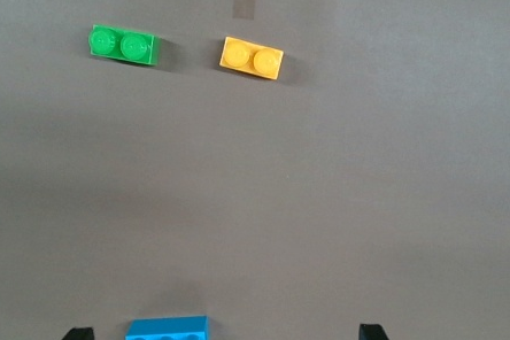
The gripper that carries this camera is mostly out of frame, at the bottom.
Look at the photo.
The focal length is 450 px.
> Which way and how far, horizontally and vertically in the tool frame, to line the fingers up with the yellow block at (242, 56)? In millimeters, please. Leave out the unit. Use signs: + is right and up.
-5, 147
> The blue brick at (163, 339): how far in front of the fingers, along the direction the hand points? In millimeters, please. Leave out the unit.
343
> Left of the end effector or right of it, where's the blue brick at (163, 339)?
left
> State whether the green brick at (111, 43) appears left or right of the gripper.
left
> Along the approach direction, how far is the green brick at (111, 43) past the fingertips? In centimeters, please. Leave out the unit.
29.2
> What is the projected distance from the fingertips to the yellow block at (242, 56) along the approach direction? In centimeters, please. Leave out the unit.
30.4
